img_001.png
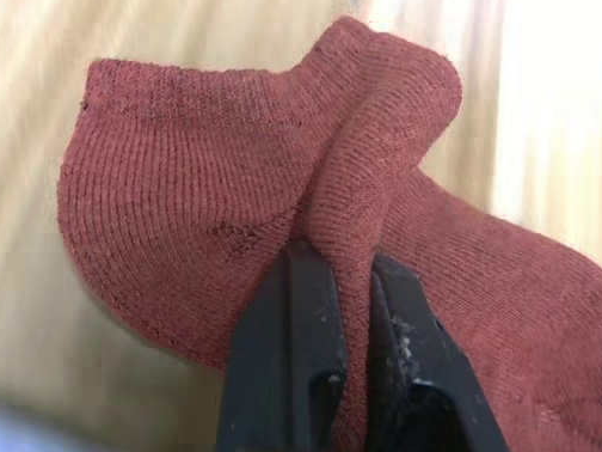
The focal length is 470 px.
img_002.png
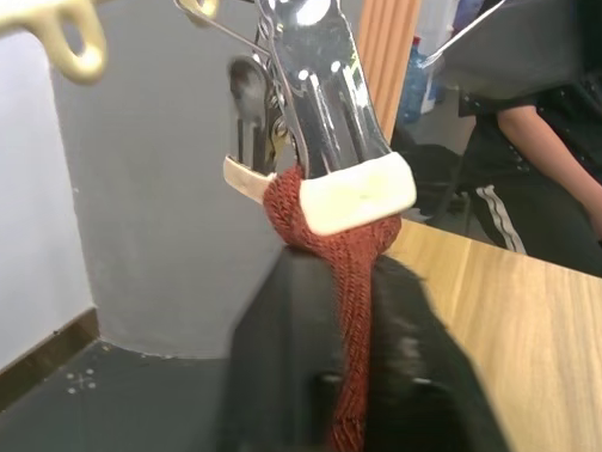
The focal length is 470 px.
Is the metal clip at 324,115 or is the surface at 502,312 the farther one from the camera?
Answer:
The surface at 502,312
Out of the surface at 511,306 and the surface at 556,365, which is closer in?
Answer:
The surface at 556,365
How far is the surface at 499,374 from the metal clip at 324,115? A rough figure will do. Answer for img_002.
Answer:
~0.33 meters
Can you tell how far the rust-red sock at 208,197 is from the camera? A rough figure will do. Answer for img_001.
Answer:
~0.10 meters
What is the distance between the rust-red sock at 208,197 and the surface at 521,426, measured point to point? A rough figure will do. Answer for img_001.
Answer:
~0.08 meters
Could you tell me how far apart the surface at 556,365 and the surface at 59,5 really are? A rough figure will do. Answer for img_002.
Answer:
~0.39 meters
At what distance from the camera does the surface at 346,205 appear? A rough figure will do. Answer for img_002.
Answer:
~0.08 meters
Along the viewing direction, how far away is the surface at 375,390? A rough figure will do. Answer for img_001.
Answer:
~0.07 meters
